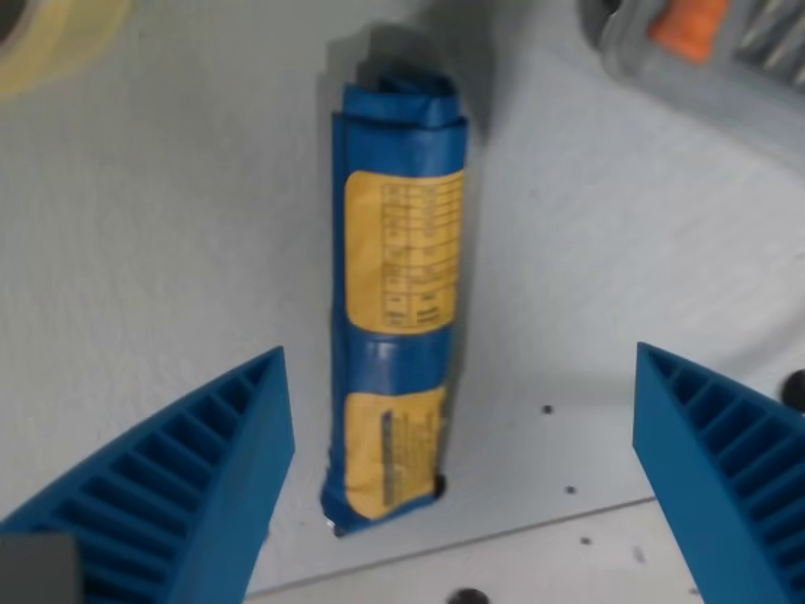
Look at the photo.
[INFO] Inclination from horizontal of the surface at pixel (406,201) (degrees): 4°
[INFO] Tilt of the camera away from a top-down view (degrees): 24°
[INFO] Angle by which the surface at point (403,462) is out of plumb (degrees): 70°
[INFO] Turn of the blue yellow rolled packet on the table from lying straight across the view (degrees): 86°
